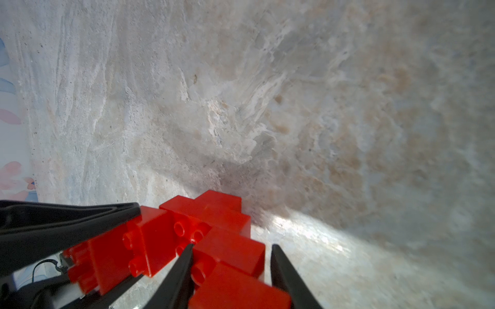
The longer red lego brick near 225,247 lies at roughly 3.3 inches from the camera.
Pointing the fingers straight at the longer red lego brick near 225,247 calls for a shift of 0.2 inches to the left and 0.5 inches up.
